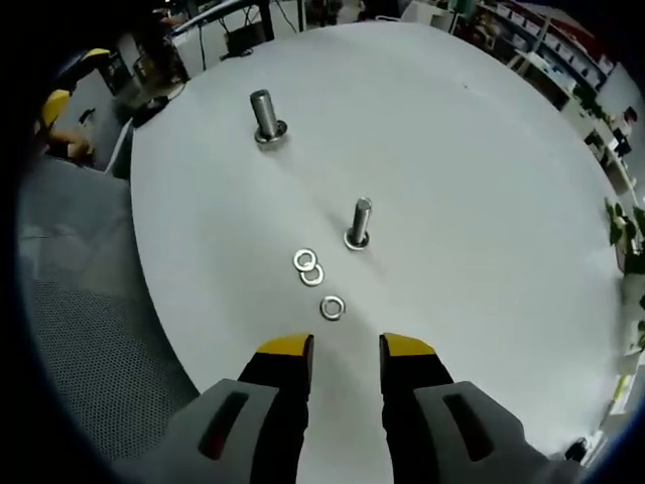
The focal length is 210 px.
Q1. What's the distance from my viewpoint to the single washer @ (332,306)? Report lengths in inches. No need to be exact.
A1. The single washer @ (332,306) sits about 6 inches away.

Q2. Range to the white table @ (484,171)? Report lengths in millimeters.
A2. Close to 201 millimeters.

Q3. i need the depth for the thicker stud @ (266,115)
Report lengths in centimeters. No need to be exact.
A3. It's 17 centimeters away.

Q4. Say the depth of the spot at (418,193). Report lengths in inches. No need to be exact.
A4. The camera is 7 inches from the spot at (418,193).

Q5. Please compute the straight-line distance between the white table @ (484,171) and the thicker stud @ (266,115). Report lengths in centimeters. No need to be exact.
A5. Roughly 25 centimeters.

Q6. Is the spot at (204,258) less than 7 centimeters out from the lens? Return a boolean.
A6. false

